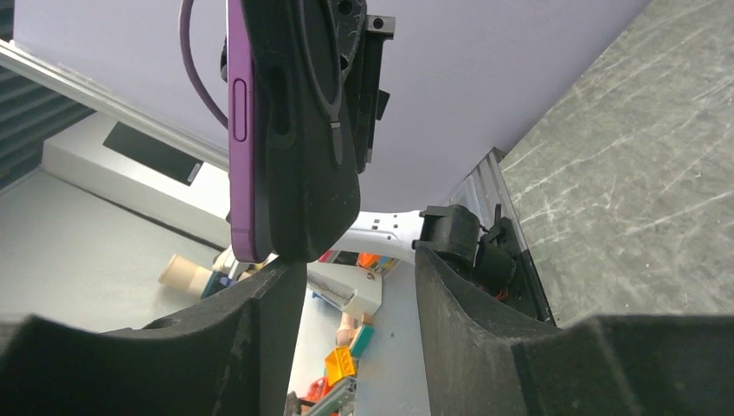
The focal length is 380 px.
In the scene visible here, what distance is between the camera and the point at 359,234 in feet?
1.69

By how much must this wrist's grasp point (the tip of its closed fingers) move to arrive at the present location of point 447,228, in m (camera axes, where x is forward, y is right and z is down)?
(0.328, 0.099, 0.009)

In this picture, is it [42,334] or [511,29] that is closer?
[42,334]

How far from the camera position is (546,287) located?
0.47 metres

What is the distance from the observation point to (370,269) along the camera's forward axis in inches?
37.73

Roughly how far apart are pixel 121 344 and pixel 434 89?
0.69 m

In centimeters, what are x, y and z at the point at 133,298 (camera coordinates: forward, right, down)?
(271.4, -175.1, 67.2)

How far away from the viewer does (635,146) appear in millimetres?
443

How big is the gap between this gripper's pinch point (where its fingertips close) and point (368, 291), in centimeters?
77.5

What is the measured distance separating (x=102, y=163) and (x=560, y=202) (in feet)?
11.50

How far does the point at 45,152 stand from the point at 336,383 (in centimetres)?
337.7

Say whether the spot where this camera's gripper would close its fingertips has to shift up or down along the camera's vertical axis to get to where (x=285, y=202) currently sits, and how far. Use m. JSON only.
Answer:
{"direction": "up", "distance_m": 0.020}

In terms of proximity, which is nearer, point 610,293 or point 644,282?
point 644,282

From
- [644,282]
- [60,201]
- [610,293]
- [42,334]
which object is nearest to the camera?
[42,334]

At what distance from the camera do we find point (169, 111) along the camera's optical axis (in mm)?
738

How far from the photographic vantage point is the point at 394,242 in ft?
1.64

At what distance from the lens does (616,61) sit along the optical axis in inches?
21.27

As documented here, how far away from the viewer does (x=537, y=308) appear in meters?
0.46

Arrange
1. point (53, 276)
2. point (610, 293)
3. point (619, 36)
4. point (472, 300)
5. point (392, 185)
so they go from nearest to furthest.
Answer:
point (472, 300), point (610, 293), point (619, 36), point (392, 185), point (53, 276)

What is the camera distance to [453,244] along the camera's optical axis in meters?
0.47

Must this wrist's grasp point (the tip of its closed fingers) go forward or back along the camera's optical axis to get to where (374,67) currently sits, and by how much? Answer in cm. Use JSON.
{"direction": "forward", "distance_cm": 8.5}

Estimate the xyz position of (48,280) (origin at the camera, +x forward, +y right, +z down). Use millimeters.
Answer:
(2521, -2213, 503)

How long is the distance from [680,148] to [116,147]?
3.364 feet

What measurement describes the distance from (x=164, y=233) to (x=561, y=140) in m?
3.36

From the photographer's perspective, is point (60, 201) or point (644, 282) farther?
point (60, 201)

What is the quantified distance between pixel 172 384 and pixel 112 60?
83.0 cm

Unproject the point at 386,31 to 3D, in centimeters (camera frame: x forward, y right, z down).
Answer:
(21.9, 0.7, -10.2)
